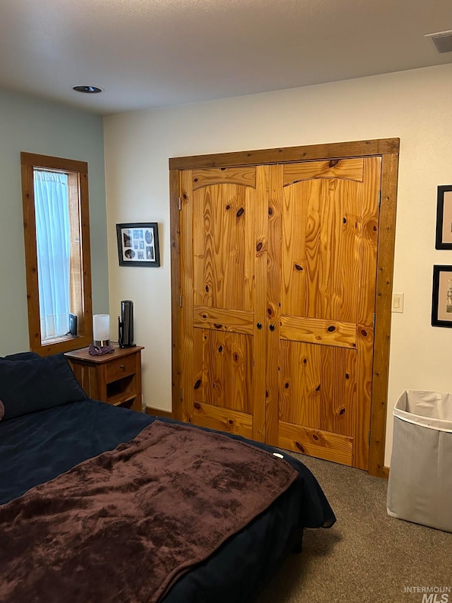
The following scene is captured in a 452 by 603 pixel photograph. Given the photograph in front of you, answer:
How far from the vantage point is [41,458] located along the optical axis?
2303mm

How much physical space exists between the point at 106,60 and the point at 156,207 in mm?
1421

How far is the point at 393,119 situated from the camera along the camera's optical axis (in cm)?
295

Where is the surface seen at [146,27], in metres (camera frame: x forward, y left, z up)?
(2.21, 0.37, 1.28)

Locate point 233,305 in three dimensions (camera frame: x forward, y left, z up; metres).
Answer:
(3.68, -0.06, -0.03)

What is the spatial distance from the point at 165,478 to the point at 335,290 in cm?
178

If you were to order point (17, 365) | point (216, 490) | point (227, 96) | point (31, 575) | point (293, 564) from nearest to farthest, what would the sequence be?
point (31, 575)
point (216, 490)
point (293, 564)
point (17, 365)
point (227, 96)

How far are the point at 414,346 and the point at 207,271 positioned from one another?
5.30ft

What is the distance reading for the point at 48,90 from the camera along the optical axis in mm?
3244

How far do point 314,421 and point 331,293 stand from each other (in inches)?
37.2

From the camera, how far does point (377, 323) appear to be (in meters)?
3.12

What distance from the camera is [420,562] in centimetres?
241

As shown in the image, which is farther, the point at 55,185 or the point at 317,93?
the point at 55,185

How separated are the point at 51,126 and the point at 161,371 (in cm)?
214

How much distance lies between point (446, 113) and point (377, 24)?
2.81 feet

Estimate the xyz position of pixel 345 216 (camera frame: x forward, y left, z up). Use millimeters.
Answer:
(3169, -795, 567)

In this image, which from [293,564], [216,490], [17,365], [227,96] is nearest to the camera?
[216,490]

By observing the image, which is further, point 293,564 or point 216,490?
point 293,564

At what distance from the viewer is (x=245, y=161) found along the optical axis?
3.48 metres

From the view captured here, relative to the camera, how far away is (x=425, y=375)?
119 inches

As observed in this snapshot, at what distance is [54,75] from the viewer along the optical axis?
293 cm

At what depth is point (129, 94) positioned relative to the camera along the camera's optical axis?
3372mm

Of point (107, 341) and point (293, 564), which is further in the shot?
point (107, 341)
